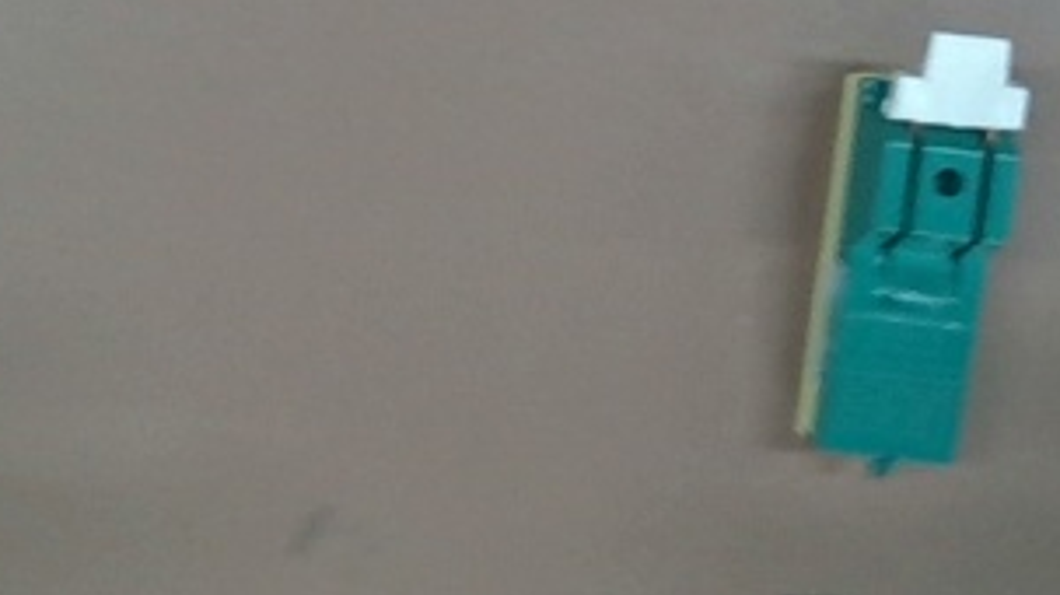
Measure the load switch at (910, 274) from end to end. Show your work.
True span ≈ 13.8 cm
Edges: (881, 472), (946, 35)
Span in the image = √((946 - 881)² + (472 - 35)²) = 442 px
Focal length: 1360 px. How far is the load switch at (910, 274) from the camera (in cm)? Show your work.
Depth = focal length · true span / span in the image = 1360 · 13.8 / 442 = 42.5 cm
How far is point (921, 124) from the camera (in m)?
0.399
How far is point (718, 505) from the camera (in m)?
0.454
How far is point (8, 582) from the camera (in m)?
0.454
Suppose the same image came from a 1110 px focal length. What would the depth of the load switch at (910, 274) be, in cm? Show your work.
Depth = focal length · true span / span in the image = 1110 · 13.8 / 442 = 34.7 cm
